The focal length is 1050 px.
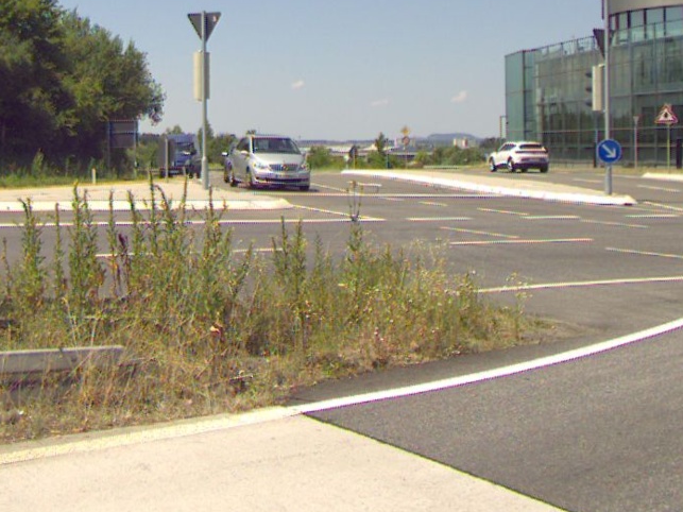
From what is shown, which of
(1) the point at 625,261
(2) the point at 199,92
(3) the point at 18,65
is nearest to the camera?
(1) the point at 625,261

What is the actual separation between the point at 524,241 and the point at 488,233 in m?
1.00

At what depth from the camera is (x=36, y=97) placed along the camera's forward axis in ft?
195

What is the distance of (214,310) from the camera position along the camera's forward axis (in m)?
7.59

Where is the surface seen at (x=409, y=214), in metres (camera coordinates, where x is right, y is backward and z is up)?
(1.12, -19.29, 0.75)

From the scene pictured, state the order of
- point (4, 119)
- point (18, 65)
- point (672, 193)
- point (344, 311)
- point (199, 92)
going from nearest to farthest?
point (344, 311) → point (199, 92) → point (672, 193) → point (18, 65) → point (4, 119)

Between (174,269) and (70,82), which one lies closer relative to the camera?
(174,269)

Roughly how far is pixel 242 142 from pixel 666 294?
20.7 m

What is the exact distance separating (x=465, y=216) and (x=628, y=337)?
34.8 ft

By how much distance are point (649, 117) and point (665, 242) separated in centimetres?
3338

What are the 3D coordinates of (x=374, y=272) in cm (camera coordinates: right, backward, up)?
(22, -876, -12)

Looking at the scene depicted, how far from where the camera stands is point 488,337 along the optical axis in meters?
8.49

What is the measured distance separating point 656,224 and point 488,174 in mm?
13608

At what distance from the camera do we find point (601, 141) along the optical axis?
2869 cm

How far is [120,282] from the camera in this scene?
7.12 metres

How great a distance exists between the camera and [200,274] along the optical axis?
6477 mm

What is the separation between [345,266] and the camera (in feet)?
27.6

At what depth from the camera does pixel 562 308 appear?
32.7ft

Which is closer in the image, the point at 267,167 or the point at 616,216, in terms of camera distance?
the point at 616,216

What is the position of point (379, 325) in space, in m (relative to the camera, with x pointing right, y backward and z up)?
(0.23, -7.83, -0.47)

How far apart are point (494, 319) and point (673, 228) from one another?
10110 mm

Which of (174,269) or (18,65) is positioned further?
(18,65)

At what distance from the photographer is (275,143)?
3032 cm
